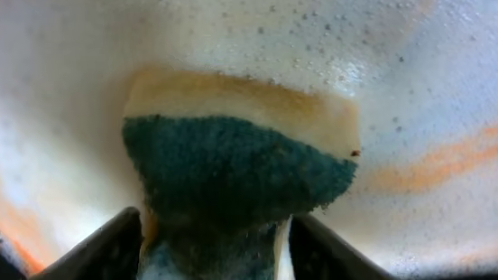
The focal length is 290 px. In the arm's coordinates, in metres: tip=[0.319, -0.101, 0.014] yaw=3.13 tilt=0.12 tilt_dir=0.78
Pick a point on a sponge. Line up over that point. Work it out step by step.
Sponge: at (244, 145)
Spot straight below the gripper: (213, 223)
Gap right in the image ≈ 0.009 m
Gap up in the image ≈ 0.036 m
Image right, in the arm's axes = (cos(yaw), sin(yaw)) = (cos(3.13), sin(3.13)) = (-1.000, 0.012)
Image up, in the arm's axes = (-sin(yaw), cos(yaw)) = (-0.012, -1.000)
Move = gap right · image right + gap up · image up = 0.009 · (-1.000, 0.012) + 0.036 · (-0.012, -1.000) = (-0.009, -0.036) m
Goal = tip + move = (0.319, -0.101) + (-0.009, -0.036) = (0.310, -0.137) m
Length of the move = √((-0.009)² + (-0.036)²) = 0.037 m
Lined up before moving (within 0.02 m)? 0.037 ≥ 0.02, so no
